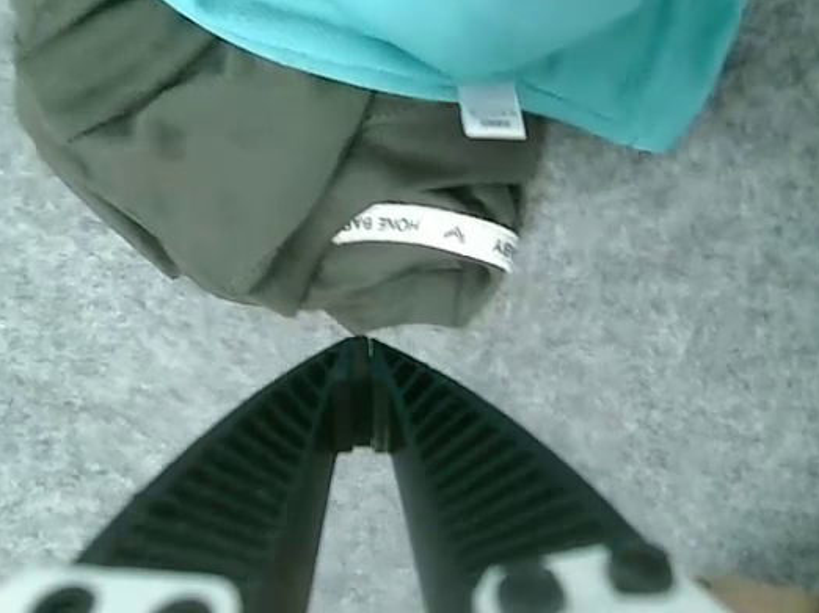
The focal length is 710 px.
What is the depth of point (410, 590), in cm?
23.8
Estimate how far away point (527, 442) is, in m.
0.101
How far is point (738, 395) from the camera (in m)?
0.209
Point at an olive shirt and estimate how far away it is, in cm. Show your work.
Position in the image: (211, 160)
Edges: (13, 4), (500, 280)
Apparent size = √((500 − 13)² + (280 − 4)²) = 560 px
Physical size ≈ 13.7 cm
Distance from the camera = focal length × physical size / apparent size = 710 × 13.7 / 560 = 17.4 cm
